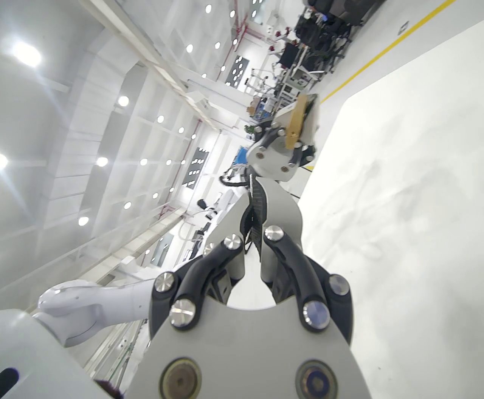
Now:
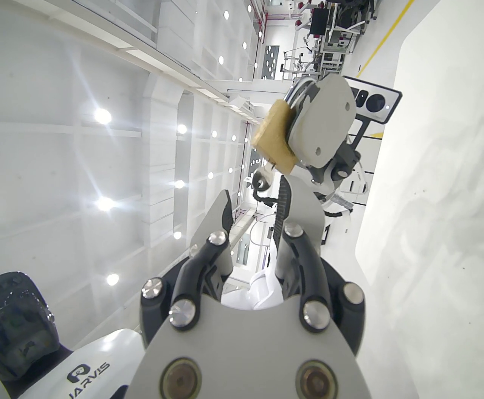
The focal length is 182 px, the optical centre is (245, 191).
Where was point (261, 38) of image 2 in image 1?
[234, 46]
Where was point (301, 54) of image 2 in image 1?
[266, 77]
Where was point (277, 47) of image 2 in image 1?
[247, 61]
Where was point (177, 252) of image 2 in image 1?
[78, 240]
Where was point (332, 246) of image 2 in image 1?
[248, 256]
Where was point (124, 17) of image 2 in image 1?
out of view
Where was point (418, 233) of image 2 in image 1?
[322, 246]
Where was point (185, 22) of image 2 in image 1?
out of view
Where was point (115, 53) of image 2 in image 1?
out of view
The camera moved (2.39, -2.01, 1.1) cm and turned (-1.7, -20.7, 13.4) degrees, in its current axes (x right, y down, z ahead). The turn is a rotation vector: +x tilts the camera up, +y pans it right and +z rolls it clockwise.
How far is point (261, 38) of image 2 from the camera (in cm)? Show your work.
Same point in image 1: (234, 46)
Lens distortion: too large to triangulate
Estimated depth ≈ 657.0 cm
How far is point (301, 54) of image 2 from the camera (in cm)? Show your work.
Same point in image 1: (266, 77)
Lens distortion: small
With the camera's turn undone = (266, 77) rotated by (1.7, 20.7, -13.4) degrees = (307, 49)
Parallax in x = 307 − 301 = 6 px, too small to triangulate
Estimated depth ≈ 577.3 cm
